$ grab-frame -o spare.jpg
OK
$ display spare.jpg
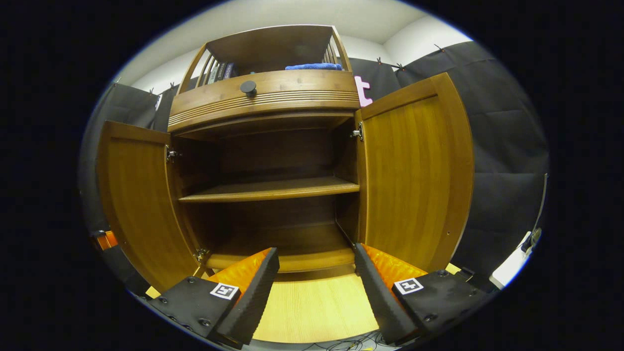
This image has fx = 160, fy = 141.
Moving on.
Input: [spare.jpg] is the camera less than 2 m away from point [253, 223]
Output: Yes.
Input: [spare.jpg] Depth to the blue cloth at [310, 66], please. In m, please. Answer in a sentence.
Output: Measured from the camera, the blue cloth at [310, 66] is 0.393 m away.
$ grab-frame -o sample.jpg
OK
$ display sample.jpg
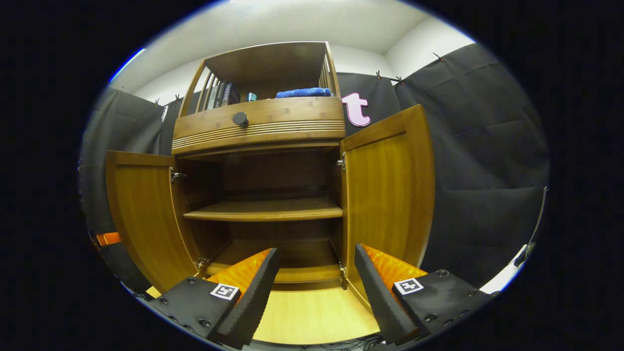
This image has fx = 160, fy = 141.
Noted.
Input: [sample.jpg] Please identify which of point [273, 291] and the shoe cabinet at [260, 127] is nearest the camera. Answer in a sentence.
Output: Measured from the camera, the closer of point [273, 291] and the shoe cabinet at [260, 127] is the shoe cabinet at [260, 127].
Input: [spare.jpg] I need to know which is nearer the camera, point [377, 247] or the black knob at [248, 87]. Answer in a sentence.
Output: Of point [377, 247] and the black knob at [248, 87], the shallower in depth is the black knob at [248, 87].
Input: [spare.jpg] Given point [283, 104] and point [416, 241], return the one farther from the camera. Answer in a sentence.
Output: For point [283, 104] versus point [416, 241], the deeper object is point [283, 104].
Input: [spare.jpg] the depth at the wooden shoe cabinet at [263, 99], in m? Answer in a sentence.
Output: The depth at the wooden shoe cabinet at [263, 99] is 0.352 m.
